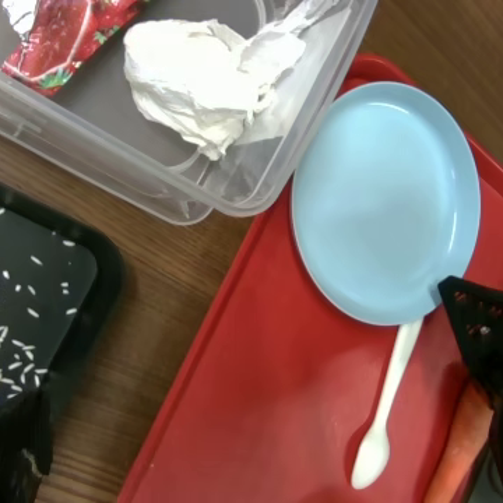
[request] The red wrapper at <76, 23> would end up on which side, right or left, if the picture were turned through 180°?
[reply] right
[request] If this photo were flipped vertically, which side of the red wrapper at <76, 23> would the white tissue at <204, 74> appear on, left or right?
[reply] right
